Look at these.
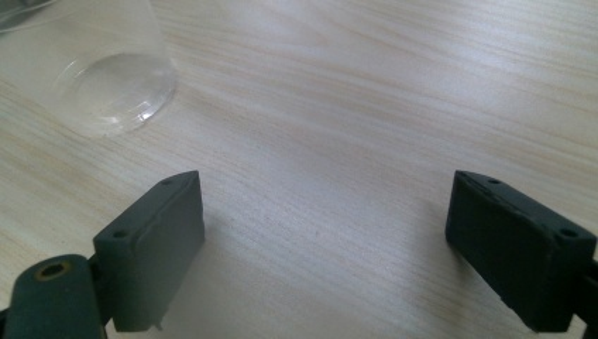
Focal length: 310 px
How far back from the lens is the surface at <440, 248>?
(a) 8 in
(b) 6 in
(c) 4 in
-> c
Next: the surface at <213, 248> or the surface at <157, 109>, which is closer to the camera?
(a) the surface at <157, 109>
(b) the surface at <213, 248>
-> b
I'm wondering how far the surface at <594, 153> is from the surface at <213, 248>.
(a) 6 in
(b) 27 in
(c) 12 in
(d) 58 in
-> a
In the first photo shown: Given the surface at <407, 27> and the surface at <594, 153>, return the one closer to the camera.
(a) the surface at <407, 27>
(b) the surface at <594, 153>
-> b
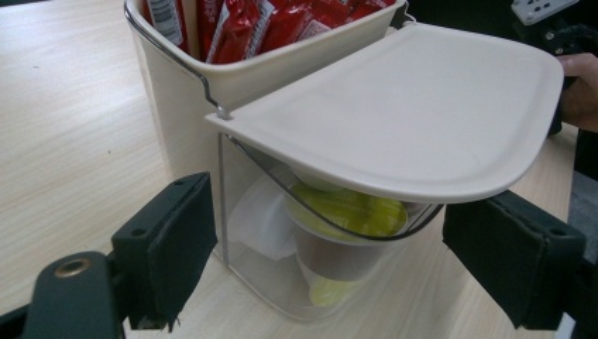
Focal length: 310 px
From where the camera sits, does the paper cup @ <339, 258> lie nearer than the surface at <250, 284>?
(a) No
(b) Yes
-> b
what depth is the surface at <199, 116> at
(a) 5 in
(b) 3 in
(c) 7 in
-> a
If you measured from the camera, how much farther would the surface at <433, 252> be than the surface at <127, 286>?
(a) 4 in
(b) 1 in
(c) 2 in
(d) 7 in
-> d
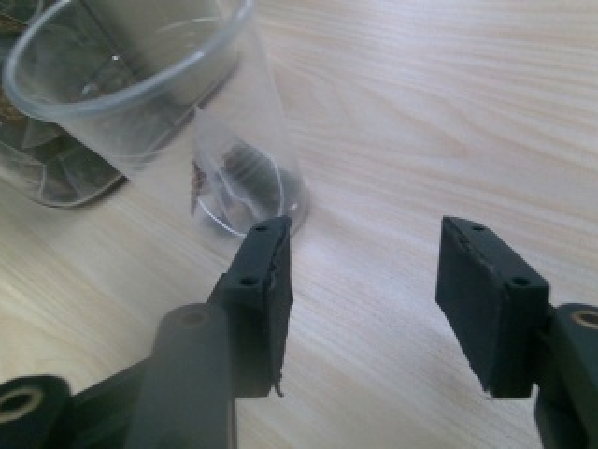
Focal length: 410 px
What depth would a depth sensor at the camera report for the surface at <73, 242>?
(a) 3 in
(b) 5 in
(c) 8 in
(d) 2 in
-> c
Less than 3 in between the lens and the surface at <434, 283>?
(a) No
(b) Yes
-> a
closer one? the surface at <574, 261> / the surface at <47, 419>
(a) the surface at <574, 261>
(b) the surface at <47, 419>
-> b
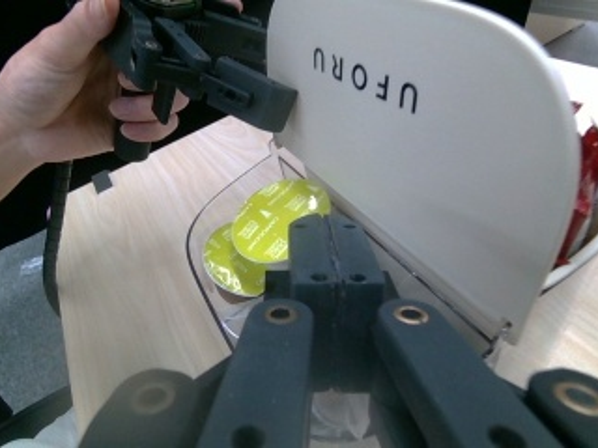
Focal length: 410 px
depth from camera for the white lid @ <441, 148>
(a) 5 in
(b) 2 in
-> a
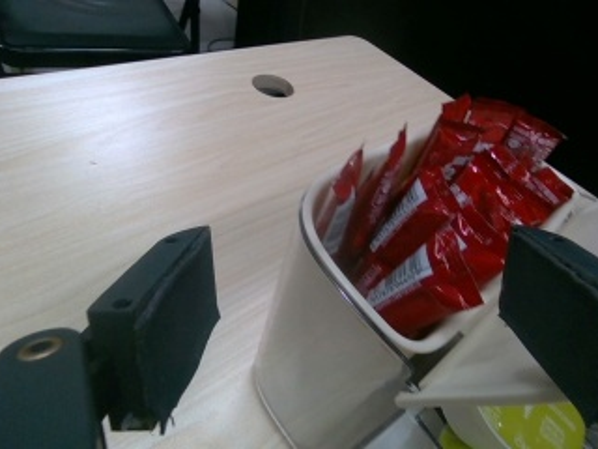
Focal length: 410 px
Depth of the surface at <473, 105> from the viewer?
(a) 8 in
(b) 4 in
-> a
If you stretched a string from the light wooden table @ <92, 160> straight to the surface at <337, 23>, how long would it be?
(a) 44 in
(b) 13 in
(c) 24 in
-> a
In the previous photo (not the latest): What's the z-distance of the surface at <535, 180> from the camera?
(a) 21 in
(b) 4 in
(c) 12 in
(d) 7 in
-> b
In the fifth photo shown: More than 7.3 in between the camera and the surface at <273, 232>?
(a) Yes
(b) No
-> a
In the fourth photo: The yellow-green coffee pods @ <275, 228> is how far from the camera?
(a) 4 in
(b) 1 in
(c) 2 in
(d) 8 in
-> d
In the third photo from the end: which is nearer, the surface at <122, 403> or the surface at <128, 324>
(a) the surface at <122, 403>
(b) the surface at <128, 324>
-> a
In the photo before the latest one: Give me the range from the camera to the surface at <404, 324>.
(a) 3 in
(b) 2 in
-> a
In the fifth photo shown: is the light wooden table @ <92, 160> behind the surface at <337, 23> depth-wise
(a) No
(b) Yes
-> a
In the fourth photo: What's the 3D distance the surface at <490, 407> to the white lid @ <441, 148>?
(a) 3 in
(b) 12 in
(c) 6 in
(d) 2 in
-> a
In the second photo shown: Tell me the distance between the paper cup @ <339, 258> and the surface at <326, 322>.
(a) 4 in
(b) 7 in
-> a
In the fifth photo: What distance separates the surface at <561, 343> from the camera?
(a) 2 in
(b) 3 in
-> b
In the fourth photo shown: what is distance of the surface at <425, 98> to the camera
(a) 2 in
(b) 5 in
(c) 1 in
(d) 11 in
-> b
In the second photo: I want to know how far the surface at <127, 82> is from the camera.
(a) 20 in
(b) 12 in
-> b
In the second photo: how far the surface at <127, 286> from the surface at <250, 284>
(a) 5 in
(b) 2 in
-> a
